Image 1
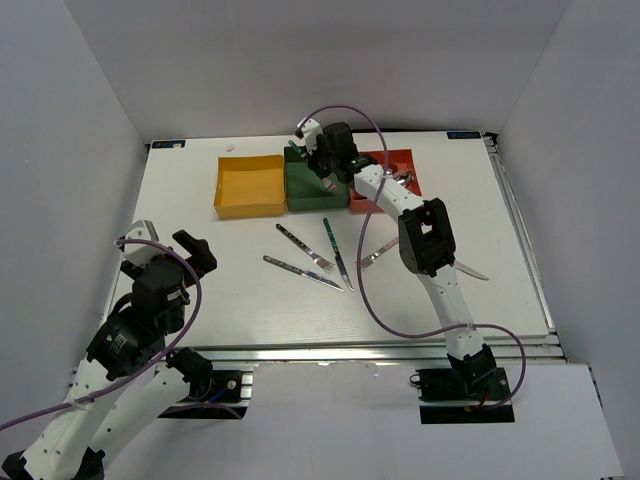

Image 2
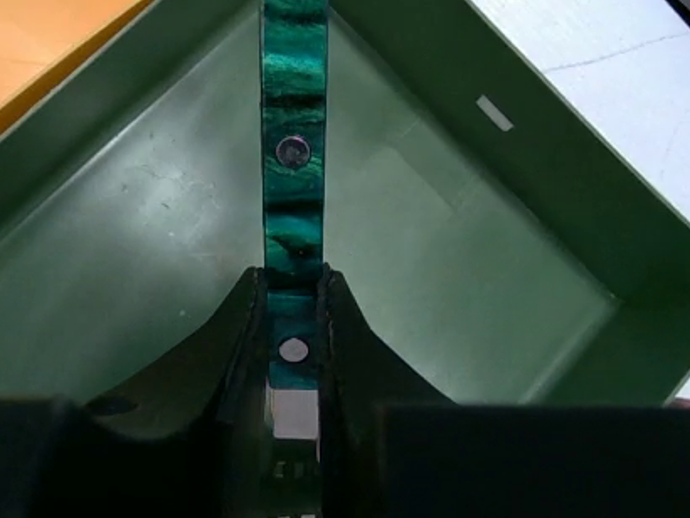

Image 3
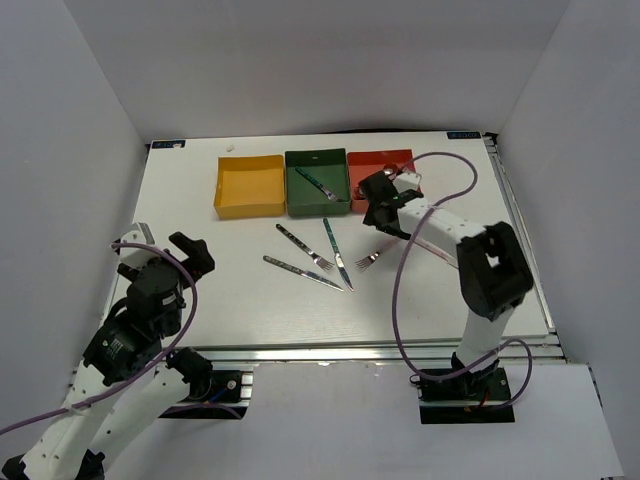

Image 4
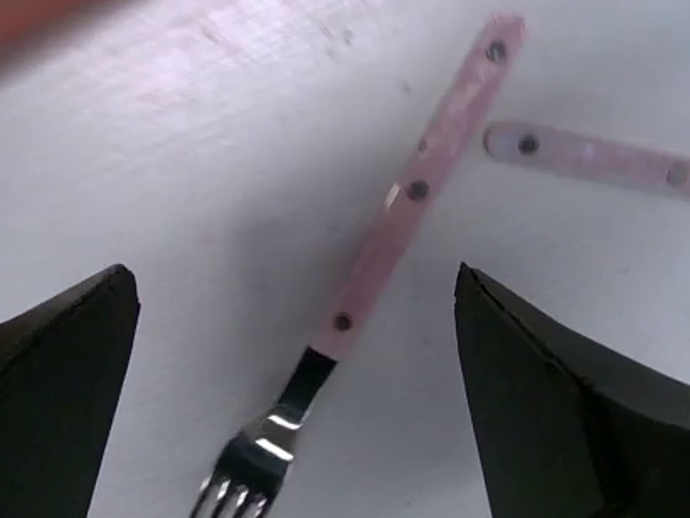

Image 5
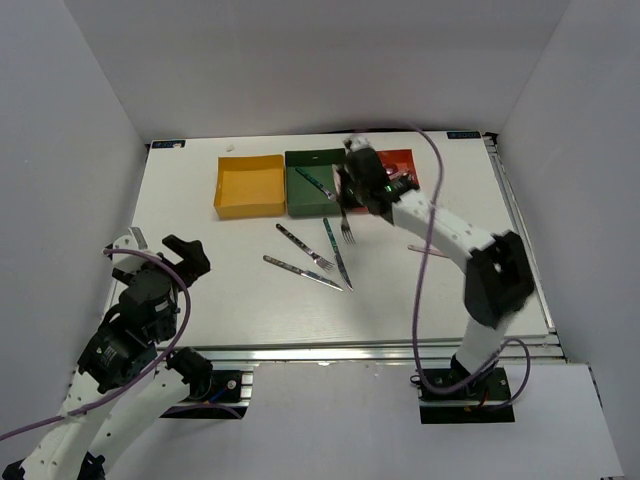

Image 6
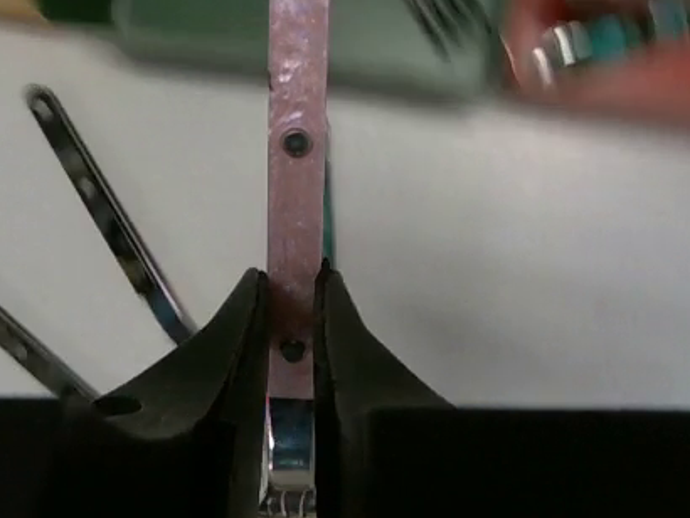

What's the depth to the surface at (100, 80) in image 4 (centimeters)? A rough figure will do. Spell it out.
Twenty centimetres.

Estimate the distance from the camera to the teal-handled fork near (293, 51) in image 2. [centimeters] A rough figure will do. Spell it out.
Eleven centimetres.

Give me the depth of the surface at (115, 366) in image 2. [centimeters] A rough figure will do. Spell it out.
Twenty-two centimetres.

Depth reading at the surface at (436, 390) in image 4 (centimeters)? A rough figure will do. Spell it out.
Twenty-two centimetres.

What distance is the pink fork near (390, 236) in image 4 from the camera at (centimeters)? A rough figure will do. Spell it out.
Twenty-one centimetres.

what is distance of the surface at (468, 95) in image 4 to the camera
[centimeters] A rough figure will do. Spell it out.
Twenty centimetres.

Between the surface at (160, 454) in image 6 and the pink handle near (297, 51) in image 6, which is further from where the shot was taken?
The pink handle near (297, 51) in image 6.

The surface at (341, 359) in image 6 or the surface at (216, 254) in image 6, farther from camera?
The surface at (216, 254) in image 6.

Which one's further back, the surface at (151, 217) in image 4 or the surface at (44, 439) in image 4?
The surface at (151, 217) in image 4.

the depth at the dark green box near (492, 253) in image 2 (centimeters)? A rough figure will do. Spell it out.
Twenty-five centimetres.

